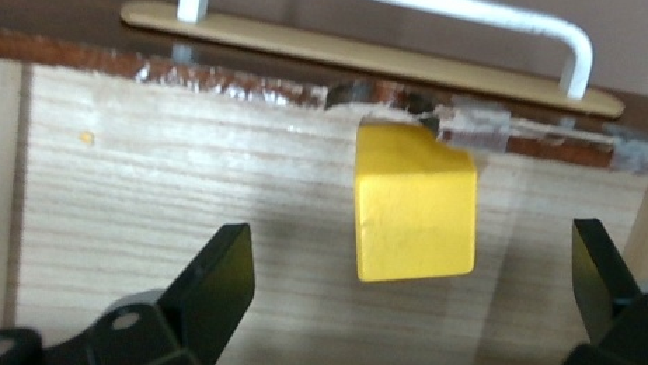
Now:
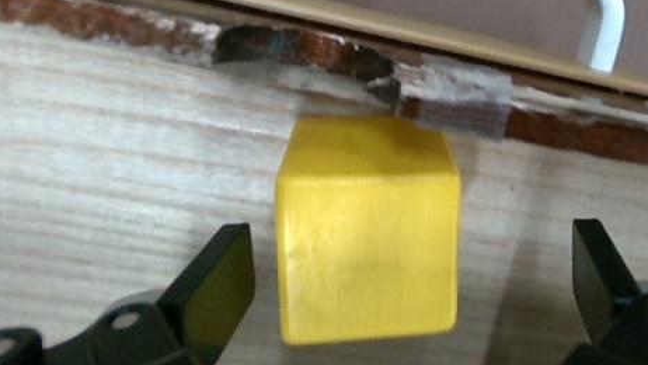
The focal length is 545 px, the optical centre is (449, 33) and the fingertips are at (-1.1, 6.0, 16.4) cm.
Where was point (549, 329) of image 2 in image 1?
[540, 274]
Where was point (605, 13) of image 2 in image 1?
[578, 58]
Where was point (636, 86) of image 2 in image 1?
[599, 109]
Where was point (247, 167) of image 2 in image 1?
[322, 160]
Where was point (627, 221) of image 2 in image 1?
[601, 196]
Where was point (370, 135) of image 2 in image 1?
[412, 140]
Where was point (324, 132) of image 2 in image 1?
[381, 139]
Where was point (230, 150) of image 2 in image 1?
[310, 149]
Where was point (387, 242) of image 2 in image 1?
[428, 216]
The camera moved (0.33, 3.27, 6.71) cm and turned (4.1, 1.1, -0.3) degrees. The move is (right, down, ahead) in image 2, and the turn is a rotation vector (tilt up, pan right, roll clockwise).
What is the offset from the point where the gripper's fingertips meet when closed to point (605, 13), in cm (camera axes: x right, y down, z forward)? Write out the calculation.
Match in image 1: (578, 58)
Lens distortion: small
With the camera's turn undone = (578, 58) rotated by (-4.1, -1.1, 0.3) degrees = (567, 98)
Parallax in y = 98 - 13 = 85 px
Pixels from centre = 98 - 33 = 65 px
Depth = (focal length · move down - pixels from centre · move ahead) / parallax = (545 · 3.27 - 65 · 6.71) / 85 = (1782.15 - 436.15) / 85 = 1346 / 85 = 15.8 cm
Right of the camera = (x - centre x) · depth / focal length = (605 - 449) · 15.8 / 545 = 4.5 cm
Down from the camera = (y - centre y) · depth / focal length = (13 - 33) · 15.8 / 545 = -0.6 cm
Offset = (right, down, depth) - fingertips = (4.5, -0.6, 15.8) - (-1.1, 6.0, 16.4) = (5.6, -6.6, -0.6) cm
Between the fingers? no
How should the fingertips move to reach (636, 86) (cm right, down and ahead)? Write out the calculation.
Match in image 1: (599, 109)
Lens distortion: small
With the camera's turn undone = (599, 109) rotated by (-4.1, -1.1, 0.3) degrees = (589, 150)
Parallax in y = 150 - 86 = 64 px
Pixels from centre = 150 - 33 = 117 px
Depth = (focal length · move down - pixels from centre · move ahead) / parallax = (545 · 3.27 - 117 · 6.71) / 64 = (1782.15 - 785.07) / 64 = 997.08 / 64 = 15.6 cm
Right of the camera = (x - centre x) · depth / focal length = (636 - 449) · 15.6 / 545 = 5.4 cm
Down from the camera = (y - centre y) · depth / focal length = (86 - 33) · 15.6 / 545 = 1.5 cm
Offset = (right, down, depth) - fingertips = (5.4, 1.5, 15.6) - (-1.1, 6.0, 16.4) = (6.5, -4.5, -0.8) cm
Between the fingers? no
